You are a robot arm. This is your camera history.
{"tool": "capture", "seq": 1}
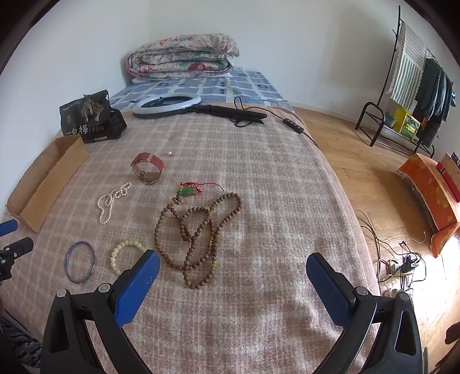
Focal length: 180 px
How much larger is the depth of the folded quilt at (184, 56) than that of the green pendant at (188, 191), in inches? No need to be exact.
~21 inches

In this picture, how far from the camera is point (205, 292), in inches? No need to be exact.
~8 inches

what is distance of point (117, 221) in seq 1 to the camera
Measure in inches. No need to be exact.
~9 inches

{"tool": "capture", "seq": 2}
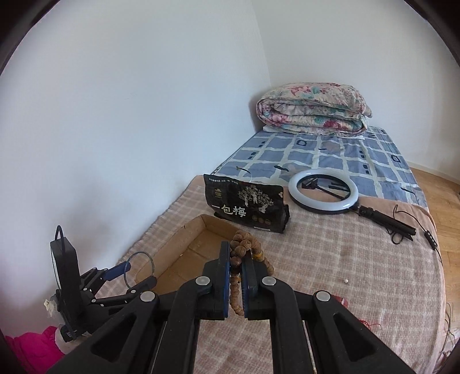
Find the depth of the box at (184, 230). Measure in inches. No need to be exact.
~18 inches

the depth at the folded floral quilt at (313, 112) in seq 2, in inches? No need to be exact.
~36 inches

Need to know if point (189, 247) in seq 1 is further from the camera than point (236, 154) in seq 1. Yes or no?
no

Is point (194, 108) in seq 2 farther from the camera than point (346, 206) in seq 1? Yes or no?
yes

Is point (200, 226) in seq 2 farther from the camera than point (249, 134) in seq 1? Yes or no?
yes

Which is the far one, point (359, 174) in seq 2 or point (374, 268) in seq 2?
point (359, 174) in seq 2

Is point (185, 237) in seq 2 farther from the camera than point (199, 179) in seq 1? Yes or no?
yes

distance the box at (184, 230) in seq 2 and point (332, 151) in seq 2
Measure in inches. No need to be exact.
~31 inches

